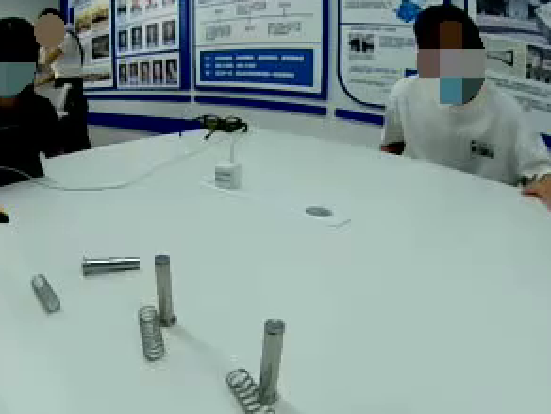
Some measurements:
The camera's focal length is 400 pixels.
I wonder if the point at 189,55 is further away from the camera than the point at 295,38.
Yes.
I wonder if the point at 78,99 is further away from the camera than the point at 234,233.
Yes.
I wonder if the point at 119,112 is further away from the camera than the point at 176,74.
Yes.
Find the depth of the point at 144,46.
Looks like 3.30 meters.
